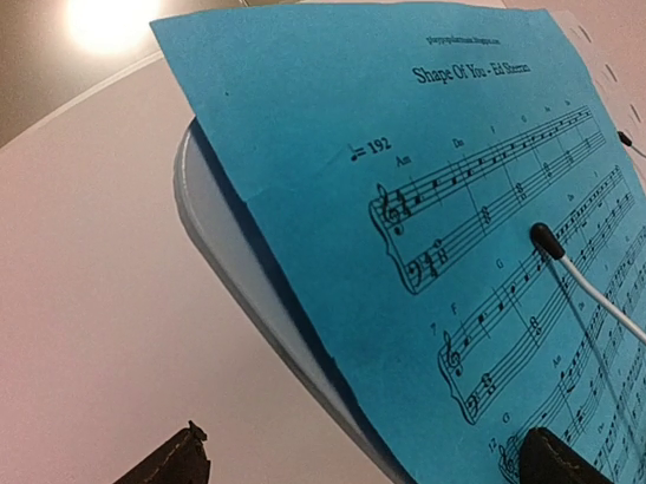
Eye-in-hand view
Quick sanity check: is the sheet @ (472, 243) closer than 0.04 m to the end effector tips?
no
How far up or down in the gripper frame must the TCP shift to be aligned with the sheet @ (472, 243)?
up: 0.044 m
